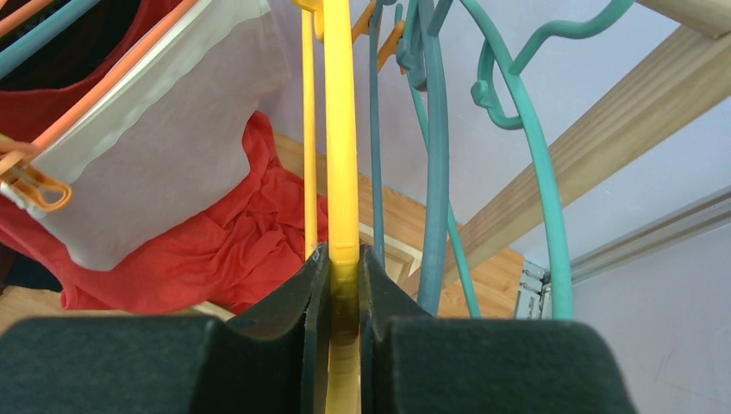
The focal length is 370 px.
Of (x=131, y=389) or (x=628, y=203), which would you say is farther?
(x=628, y=203)

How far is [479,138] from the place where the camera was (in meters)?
0.57

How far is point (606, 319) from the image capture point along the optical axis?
585 millimetres

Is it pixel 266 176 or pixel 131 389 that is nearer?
pixel 131 389

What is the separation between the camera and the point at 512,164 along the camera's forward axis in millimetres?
579

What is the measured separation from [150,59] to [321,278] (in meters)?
0.24

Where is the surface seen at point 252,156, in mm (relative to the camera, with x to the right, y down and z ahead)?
(-183, -80, 617)

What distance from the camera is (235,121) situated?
47.3cm

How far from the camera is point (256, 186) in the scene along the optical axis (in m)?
0.60

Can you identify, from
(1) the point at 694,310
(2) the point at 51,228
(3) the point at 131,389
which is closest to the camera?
(3) the point at 131,389

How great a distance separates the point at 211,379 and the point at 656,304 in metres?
0.65

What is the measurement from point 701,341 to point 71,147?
653 millimetres

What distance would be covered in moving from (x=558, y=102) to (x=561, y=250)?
384mm

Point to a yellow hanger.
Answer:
(342, 129)

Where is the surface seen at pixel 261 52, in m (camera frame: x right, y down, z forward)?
(-0.112, -0.171, 0.413)

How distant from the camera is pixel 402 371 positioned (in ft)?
0.10

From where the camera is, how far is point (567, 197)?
21.5 centimetres

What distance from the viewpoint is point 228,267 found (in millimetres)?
550
